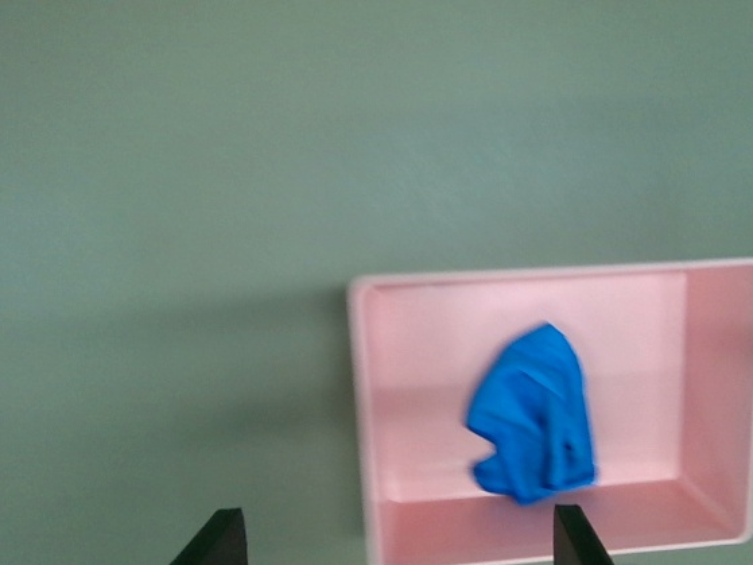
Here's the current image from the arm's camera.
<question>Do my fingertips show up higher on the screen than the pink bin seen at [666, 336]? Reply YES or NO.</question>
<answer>NO.</answer>
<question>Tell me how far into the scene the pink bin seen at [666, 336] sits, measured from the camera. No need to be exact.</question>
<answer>About 507 millimetres.</answer>
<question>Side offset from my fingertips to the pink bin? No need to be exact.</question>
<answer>About 240 millimetres to the right, I think.</answer>
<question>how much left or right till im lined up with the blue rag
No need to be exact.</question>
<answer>I'd say 100 millimetres to the right.</answer>
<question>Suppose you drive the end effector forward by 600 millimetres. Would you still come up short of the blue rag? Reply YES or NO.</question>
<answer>NO</answer>
